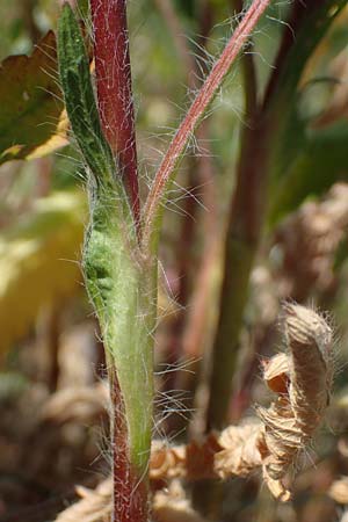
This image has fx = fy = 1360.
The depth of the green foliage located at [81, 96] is 19 cm.
